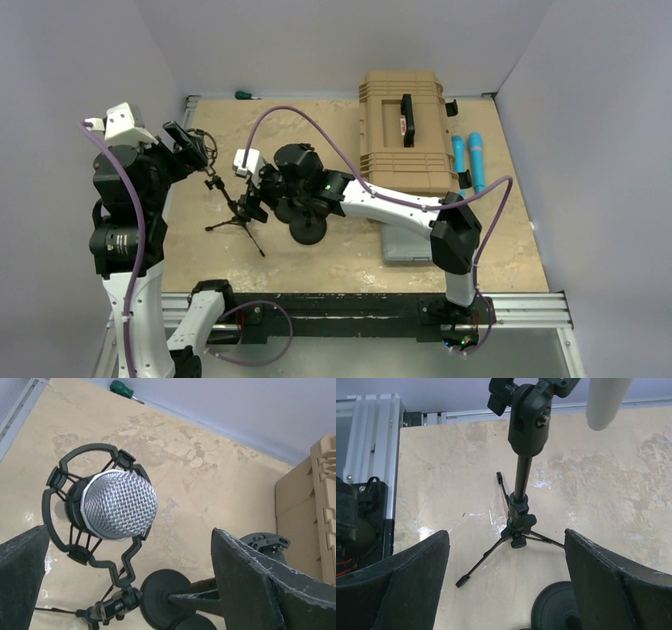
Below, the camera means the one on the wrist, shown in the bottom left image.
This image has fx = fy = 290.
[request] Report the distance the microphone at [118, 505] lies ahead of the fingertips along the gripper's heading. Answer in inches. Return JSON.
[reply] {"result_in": 1.2}
